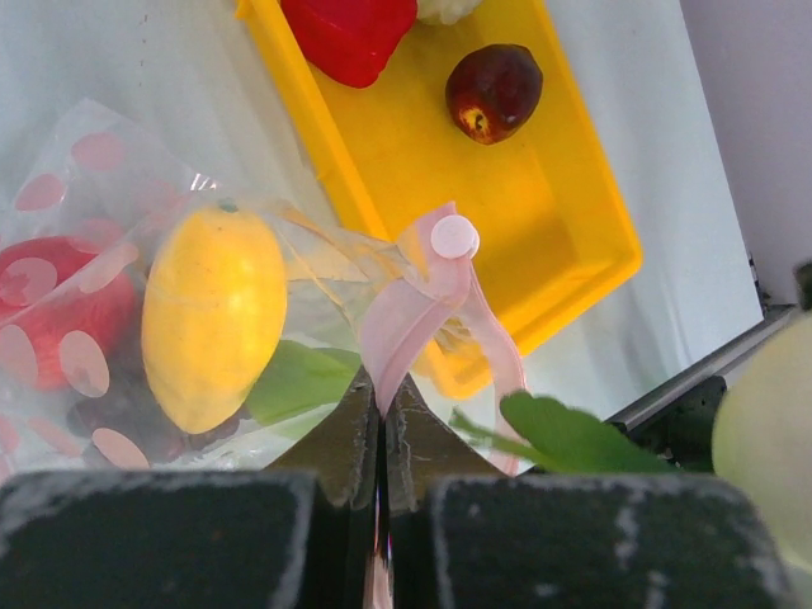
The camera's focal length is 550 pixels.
If the photo is rotated 90 degrees clockwise, which ends up farther right: the yellow fruit at (213, 311) or the red pepper at (350, 31)?
[A] the yellow fruit
[B] the red pepper
Answer:
[B]
When the dark red apple at (494, 89) and the red pepper at (350, 31) are slid together sideways, which edge of the dark red apple at (494, 89) makes contact, left or right?
[A] right
[B] left
Answer:
[B]
If this photo were printed on thin paper, held up to a light and viewed from the back, on which side would the yellow fruit at (213, 311) be: right or left?
[A] left
[B] right
Answer:
[B]
Between the red pepper at (350, 31) and the yellow fruit at (213, 311), which would max() with key set to pixel x return, the red pepper at (350, 31) or the yellow fruit at (213, 311)?
[A] the red pepper
[B] the yellow fruit
Answer:
[A]
Assuming they are the same real size, which would fill more of this camera's frame, the red pepper at (350, 31) or the yellow fruit at (213, 311)?
[A] the red pepper
[B] the yellow fruit
Answer:
[B]
